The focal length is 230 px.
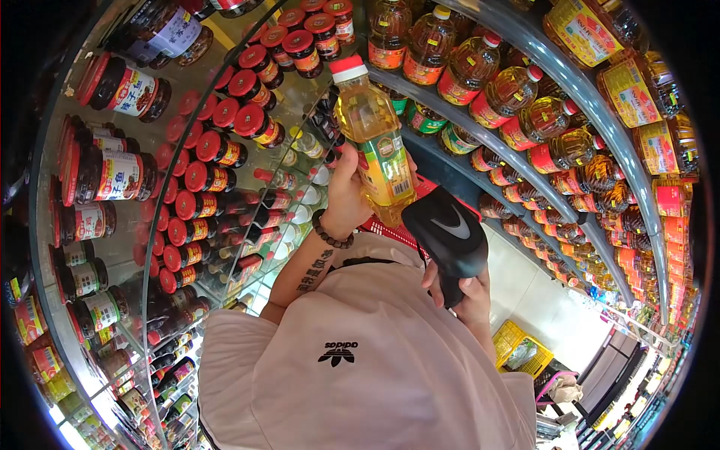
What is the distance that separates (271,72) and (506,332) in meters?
2.286

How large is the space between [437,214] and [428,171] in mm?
1352

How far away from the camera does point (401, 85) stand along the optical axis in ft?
1.912

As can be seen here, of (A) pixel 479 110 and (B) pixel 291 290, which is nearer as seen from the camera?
(B) pixel 291 290

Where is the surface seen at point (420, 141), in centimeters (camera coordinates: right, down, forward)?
(28.5, -41.6, 94.8)

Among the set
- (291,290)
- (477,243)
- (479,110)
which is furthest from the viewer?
(479,110)

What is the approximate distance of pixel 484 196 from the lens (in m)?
1.217

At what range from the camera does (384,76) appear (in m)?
0.576

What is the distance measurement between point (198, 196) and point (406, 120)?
2.794ft

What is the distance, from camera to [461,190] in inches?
54.83

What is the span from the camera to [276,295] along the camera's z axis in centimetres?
40.1

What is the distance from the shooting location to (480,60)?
0.322 metres

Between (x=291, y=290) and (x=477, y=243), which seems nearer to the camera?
(x=477, y=243)

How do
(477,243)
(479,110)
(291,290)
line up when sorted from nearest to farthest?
(477,243) < (291,290) < (479,110)

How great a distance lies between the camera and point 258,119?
1.191ft

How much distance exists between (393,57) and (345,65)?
447 mm

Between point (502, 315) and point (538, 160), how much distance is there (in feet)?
5.635

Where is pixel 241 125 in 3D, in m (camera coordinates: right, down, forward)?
(-0.221, -0.209, 0.367)

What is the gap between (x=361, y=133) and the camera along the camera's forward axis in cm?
20.0

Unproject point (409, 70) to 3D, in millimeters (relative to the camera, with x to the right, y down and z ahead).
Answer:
(142, -437, 490)

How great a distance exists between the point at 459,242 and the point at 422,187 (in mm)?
803

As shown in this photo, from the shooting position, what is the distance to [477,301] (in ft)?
0.808
